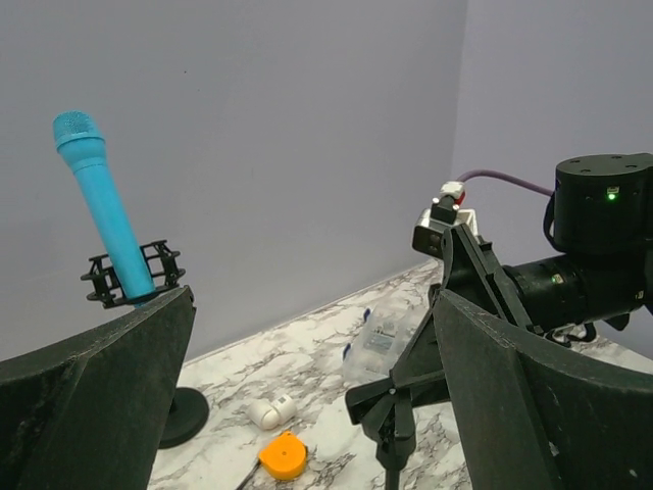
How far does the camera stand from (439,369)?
253mm

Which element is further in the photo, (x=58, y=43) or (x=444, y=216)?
(x=58, y=43)

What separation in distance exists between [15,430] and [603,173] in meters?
0.314

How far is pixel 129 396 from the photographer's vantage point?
4.04 inches

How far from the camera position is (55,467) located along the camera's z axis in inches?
2.98

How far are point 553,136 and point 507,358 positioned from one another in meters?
0.851

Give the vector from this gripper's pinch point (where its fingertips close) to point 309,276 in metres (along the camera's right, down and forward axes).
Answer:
(-0.036, 0.037, 0.710)

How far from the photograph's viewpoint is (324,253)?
86.4 centimetres

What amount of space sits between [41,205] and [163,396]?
54.0 cm

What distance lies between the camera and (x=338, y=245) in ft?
2.881

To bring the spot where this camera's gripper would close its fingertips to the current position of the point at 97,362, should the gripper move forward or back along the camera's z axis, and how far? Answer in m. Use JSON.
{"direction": "back", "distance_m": 0.061}

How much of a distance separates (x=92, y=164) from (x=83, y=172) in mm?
12

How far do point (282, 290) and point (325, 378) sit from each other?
0.698 ft

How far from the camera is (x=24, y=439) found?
68 mm

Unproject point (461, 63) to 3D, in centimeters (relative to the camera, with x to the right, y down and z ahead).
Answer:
(30.3, -42.5, 90.7)

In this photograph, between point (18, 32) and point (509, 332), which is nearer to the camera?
point (509, 332)

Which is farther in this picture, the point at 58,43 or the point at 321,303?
the point at 321,303

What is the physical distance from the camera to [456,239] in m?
0.289

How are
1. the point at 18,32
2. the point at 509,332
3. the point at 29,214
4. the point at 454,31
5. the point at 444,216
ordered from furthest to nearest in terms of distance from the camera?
1. the point at 454,31
2. the point at 29,214
3. the point at 18,32
4. the point at 444,216
5. the point at 509,332

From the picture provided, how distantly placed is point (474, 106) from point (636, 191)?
726 millimetres

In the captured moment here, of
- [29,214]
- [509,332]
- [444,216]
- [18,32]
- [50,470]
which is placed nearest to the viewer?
[50,470]

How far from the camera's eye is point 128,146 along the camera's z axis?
0.571 m

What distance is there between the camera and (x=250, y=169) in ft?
2.278

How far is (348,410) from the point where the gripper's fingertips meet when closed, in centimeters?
14.7

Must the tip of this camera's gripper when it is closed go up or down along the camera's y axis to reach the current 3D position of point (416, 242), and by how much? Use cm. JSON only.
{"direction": "up", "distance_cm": 2.6}

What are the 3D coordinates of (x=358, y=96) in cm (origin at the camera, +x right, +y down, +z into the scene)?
(5.7, -29.7, 77.3)

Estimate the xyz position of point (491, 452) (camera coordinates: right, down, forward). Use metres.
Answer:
(0.040, 0.051, 0.099)
